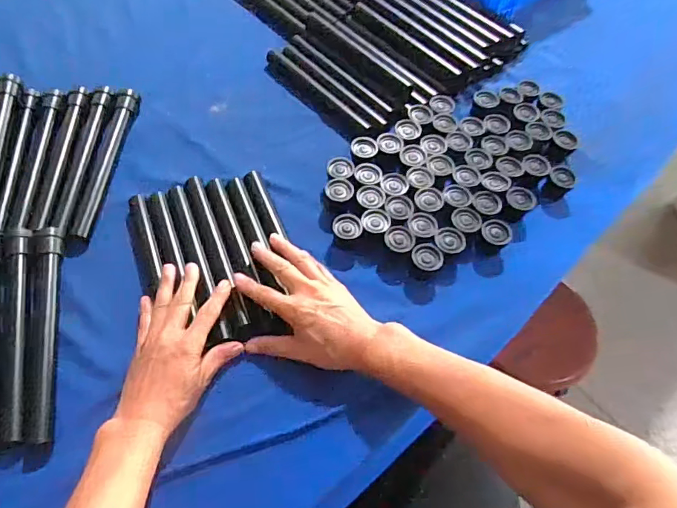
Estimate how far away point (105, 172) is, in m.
0.642
